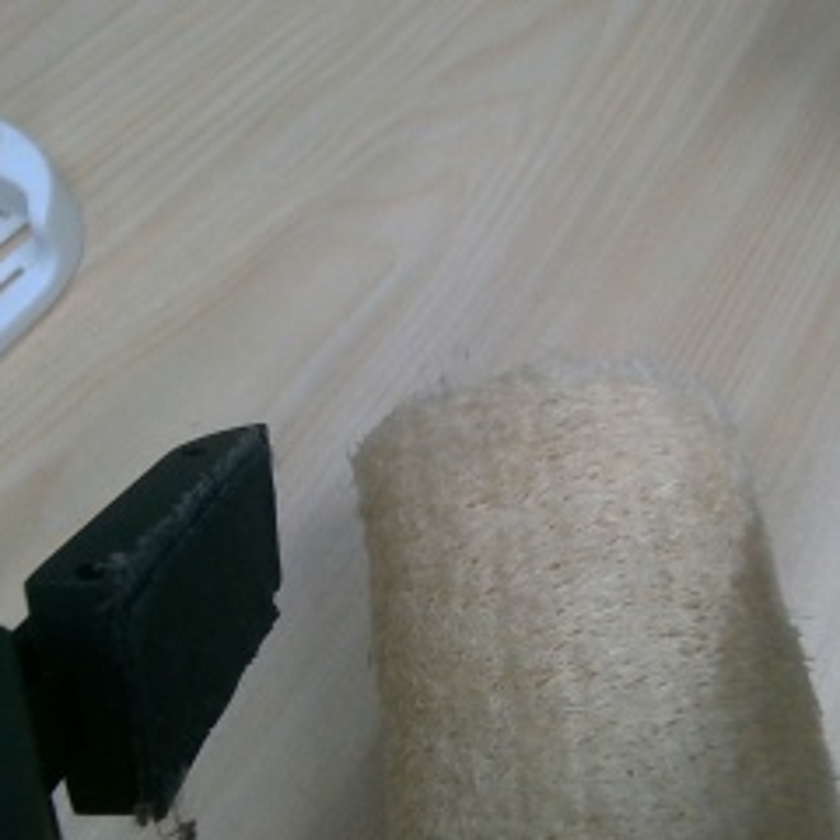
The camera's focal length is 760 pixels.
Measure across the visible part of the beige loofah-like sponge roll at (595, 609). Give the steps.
Actual span: about 5.4 cm
Edges: (376, 628), (773, 594)
Apparent span = sqrt((773 - 376)^2 + (628 - 594)^2) = 398 px
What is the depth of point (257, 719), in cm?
13.8
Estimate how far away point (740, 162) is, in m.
0.21
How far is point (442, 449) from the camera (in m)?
0.10
